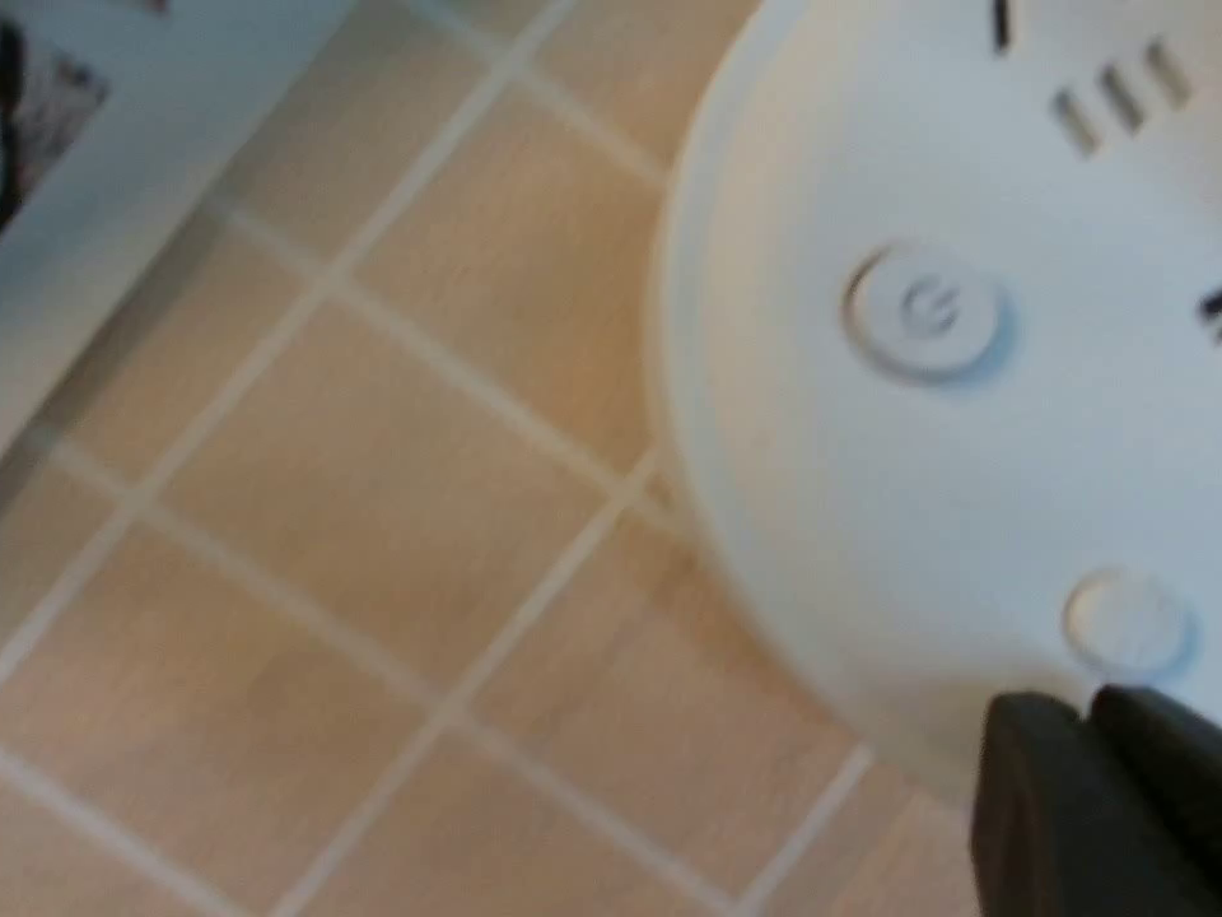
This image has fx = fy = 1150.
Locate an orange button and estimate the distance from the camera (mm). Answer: I can't see the orange button here.
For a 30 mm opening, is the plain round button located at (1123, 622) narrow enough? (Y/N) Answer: Y
